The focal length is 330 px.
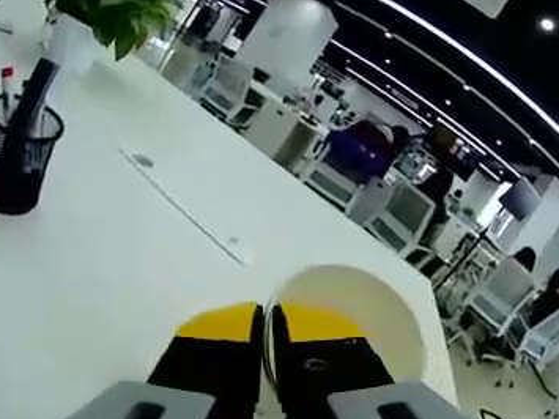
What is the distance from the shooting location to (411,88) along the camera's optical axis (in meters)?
5.198

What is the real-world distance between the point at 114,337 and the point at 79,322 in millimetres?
34

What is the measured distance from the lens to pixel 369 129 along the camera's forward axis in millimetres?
2593

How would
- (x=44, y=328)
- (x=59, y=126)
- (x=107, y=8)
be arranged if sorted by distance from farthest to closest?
(x=107, y=8) > (x=59, y=126) > (x=44, y=328)

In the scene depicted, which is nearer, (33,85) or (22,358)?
(22,358)

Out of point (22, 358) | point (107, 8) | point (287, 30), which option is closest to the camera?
point (22, 358)

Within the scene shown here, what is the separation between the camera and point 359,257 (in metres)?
0.816

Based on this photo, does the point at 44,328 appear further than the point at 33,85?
No

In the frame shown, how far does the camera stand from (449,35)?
3225 millimetres

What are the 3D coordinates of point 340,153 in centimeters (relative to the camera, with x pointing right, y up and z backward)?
(47.6, 42.2, -251.4)

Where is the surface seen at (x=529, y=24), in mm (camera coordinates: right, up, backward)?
(2421, 1582, -2099)

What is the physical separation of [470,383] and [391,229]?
1599mm

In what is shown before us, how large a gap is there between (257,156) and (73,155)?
25.86 inches

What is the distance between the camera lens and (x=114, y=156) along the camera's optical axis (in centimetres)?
50.0

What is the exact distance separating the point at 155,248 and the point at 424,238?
8.643 feet

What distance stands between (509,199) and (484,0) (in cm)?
188.8

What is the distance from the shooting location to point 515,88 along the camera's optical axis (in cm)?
321.6

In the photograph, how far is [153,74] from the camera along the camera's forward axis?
3.678 ft

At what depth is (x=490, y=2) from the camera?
1811mm

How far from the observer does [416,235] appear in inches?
97.29

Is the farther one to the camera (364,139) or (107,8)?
(364,139)

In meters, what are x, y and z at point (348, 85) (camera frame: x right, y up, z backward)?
(1.151, 1.971, -5.060)

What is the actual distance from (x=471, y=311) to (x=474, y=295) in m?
0.148
